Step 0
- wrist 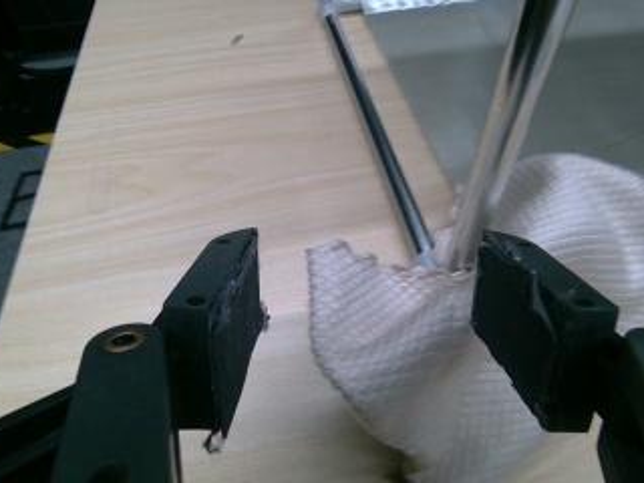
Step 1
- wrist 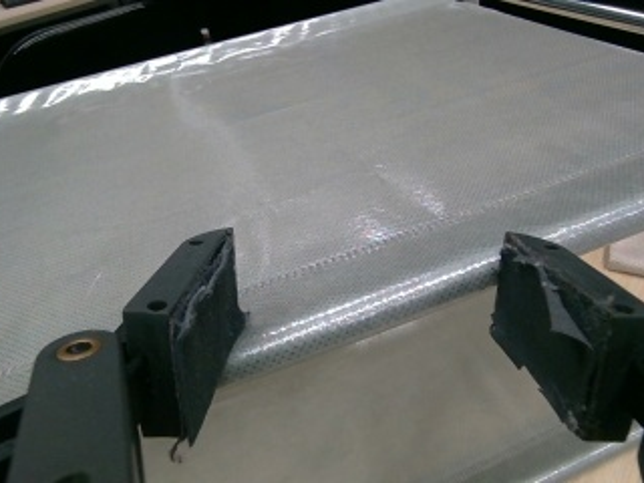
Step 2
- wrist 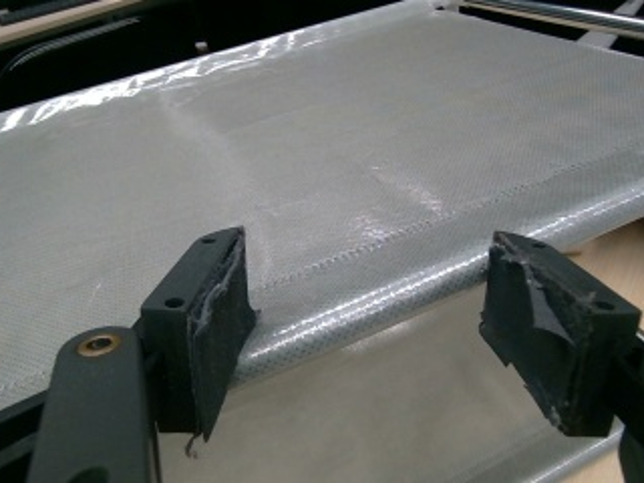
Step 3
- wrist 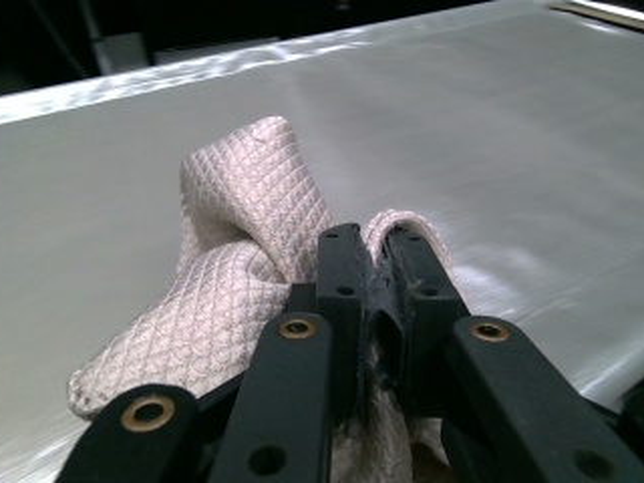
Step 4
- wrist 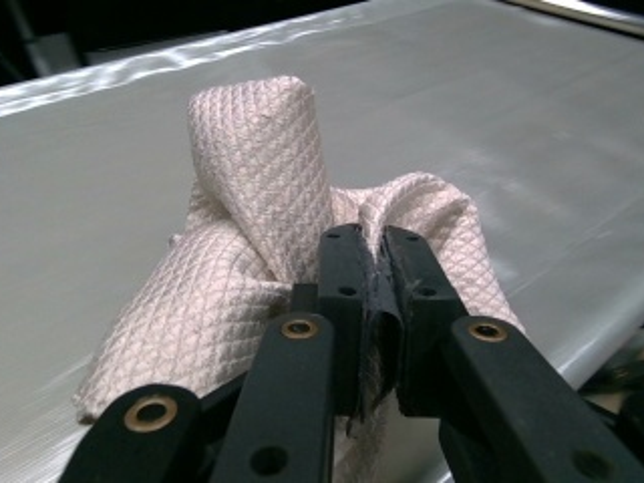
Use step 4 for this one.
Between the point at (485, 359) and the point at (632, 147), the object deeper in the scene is the point at (632, 147).
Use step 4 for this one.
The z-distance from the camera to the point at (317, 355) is 6.7 cm.
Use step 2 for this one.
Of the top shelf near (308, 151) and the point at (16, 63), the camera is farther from the point at (16, 63).
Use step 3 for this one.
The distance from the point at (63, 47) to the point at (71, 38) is 4.9 cm.
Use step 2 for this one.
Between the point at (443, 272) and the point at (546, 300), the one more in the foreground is the point at (546, 300).
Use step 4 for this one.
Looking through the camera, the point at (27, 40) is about 167.7 cm away.
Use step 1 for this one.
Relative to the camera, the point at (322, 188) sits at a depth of 20.1 cm.
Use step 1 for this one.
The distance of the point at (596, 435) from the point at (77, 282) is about 17.8 cm.
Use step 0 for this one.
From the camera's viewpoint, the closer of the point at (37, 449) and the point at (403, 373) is the point at (37, 449).
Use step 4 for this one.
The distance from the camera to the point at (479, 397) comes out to 6.3 cm.
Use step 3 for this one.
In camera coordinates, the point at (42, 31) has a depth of 178.0 cm.
